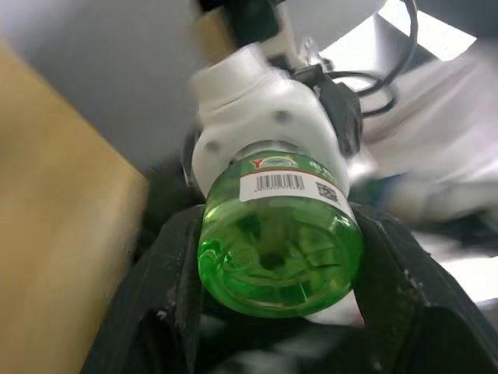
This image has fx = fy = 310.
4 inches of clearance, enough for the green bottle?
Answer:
Yes.
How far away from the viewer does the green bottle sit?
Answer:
Somewhere near 2.9 inches.
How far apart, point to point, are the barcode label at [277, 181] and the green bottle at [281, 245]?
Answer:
Estimated: 0.6 inches.
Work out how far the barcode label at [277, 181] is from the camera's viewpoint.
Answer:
Approximately 2.9 inches.
